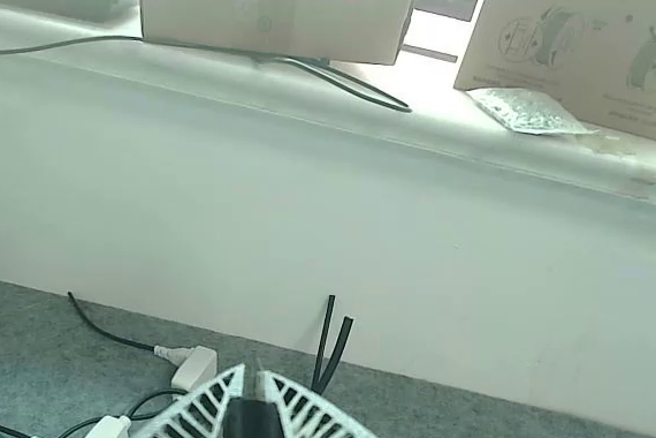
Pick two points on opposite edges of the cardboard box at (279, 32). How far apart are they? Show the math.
Actual span ≈ 18.2 cm
Edge pixels: (143, 32), (405, 32)
Span in pixels = 405 - 143 = 262 px
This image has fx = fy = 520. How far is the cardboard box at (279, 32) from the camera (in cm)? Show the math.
Depth = focal length · actual span / span in pixels = 520 · 18.2 / 262 = 36.1 cm
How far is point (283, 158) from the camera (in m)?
0.409
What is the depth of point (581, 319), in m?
0.453
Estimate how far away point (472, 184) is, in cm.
39.7
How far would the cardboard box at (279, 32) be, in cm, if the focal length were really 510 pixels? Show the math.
Depth = focal length · actual span / span in pixels = 510 · 18.2 / 262 = 35.4 cm
